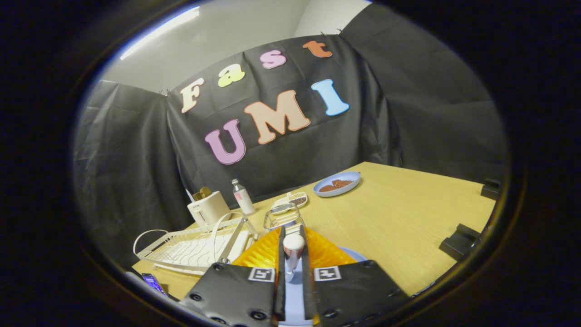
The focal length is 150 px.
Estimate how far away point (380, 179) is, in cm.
50.4
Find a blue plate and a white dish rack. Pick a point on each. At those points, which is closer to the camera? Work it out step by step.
Blue plate: at (350, 175), depth ≈ 63.8 cm
White dish rack: at (186, 250), depth ≈ 37.4 cm
Depths: 37.4 < 63.8
Answer: white dish rack
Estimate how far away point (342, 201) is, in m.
0.47
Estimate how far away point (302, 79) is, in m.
0.88
